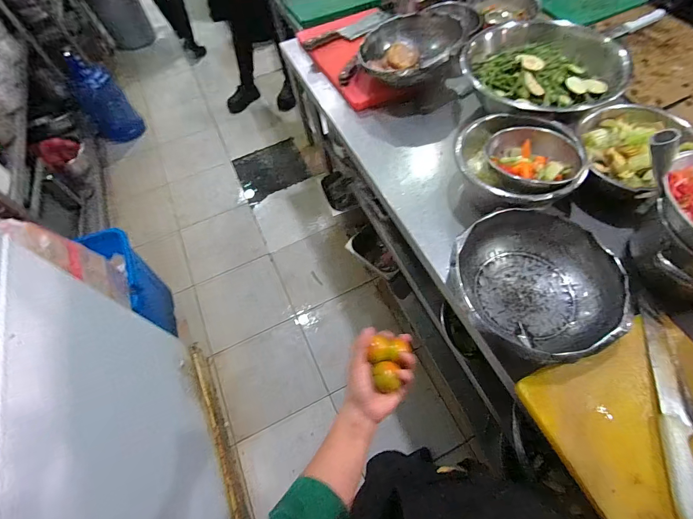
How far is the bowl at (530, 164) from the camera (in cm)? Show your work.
Endpoints: (487, 162), (587, 162)
Physical span ≈ 20.3 cm
Span in pixels = 587 - 487 = 100 px
Focal length ≈ 340 px
Depth = focal length · physical span / span in pixels = 340 · 20.3 / 100 = 69.0 cm
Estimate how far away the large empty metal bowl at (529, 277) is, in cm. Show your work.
Endpoints: (449, 285), (629, 285)
Physical span ≈ 32.1 cm
Span in pixels = 629 - 449 = 180 px
Depth = focal length · physical span / span in pixels = 340 · 32.1 / 180 = 60.6 cm
